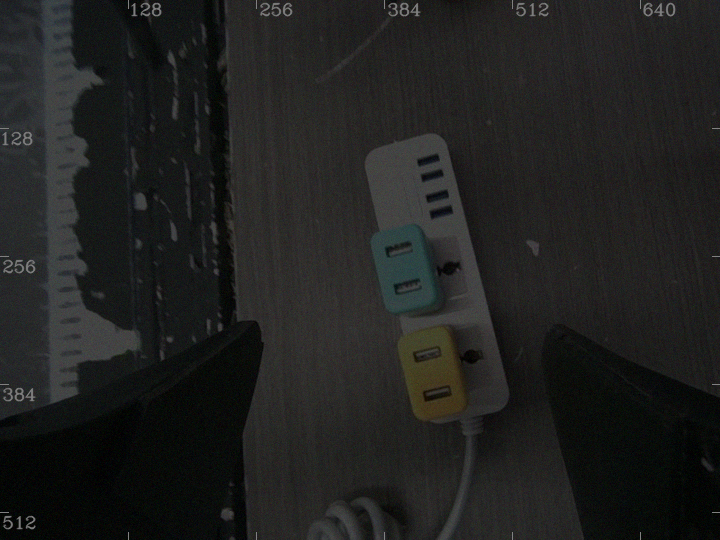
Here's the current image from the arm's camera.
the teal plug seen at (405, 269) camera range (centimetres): 22.3
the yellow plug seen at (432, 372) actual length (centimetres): 4.0
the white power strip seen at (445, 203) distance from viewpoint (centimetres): 27.1
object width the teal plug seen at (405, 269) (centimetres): 2.7
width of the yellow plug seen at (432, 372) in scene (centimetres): 2.6
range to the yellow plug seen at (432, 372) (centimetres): 21.8
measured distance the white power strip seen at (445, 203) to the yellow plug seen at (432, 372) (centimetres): 10.0
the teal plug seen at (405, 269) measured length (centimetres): 4.2
